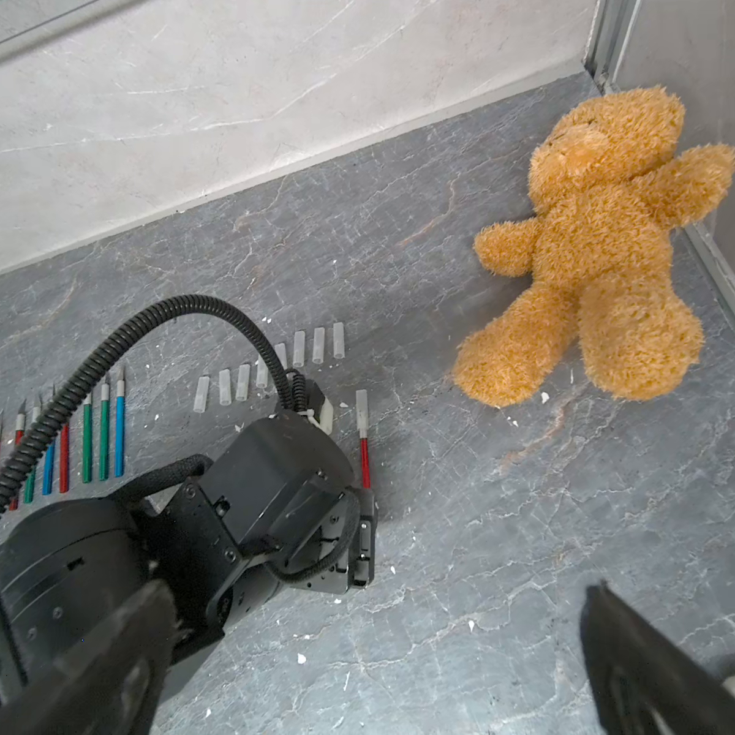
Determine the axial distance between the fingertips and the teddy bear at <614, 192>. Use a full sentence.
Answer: Looking down the gripper's axis, the fingertips are behind the teddy bear at <614, 192> by 335 mm.
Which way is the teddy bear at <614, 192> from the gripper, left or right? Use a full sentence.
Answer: Horizontally, the teddy bear at <614, 192> is offset from the gripper to the right.
